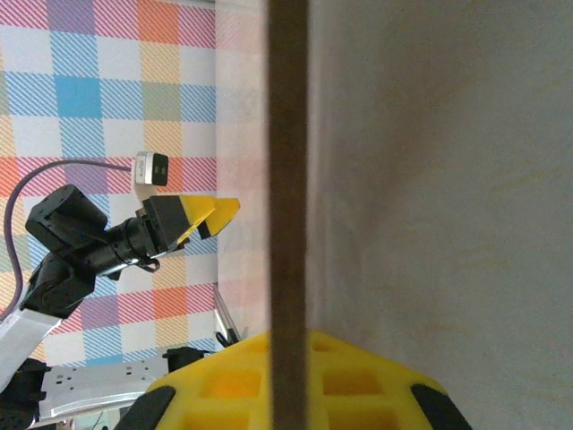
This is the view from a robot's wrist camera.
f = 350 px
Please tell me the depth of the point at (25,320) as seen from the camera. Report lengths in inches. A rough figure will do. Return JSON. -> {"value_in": 18}
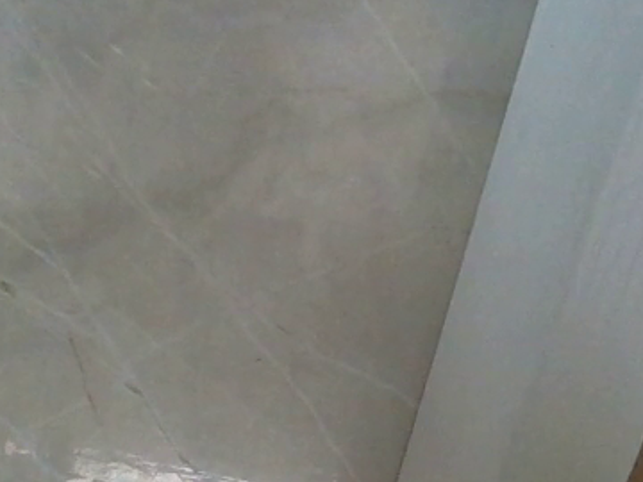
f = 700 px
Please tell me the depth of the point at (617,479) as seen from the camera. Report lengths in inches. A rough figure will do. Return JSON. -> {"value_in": 3}
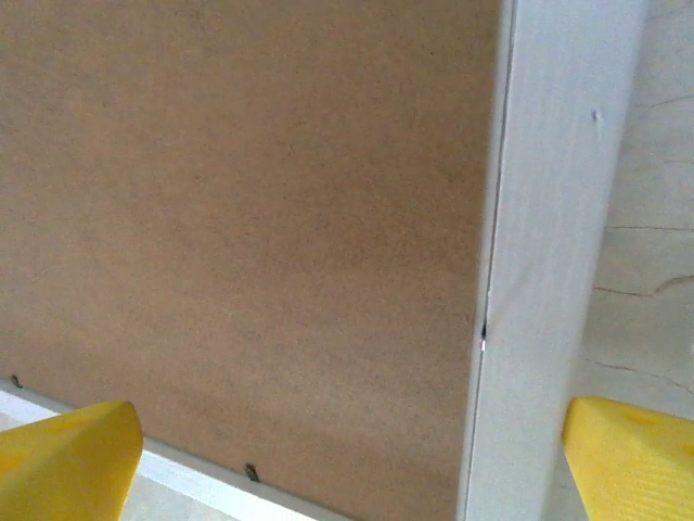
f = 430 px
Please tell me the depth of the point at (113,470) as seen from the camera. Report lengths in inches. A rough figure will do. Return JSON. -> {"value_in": 3}
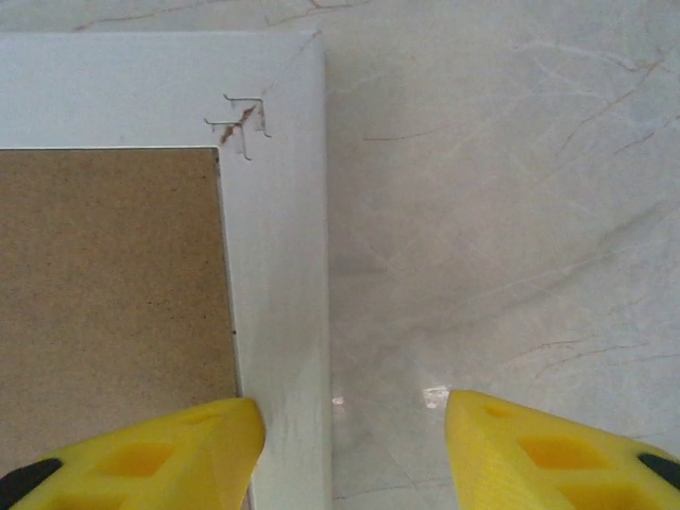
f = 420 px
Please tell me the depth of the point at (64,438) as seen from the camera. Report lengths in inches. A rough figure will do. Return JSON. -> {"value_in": 5}
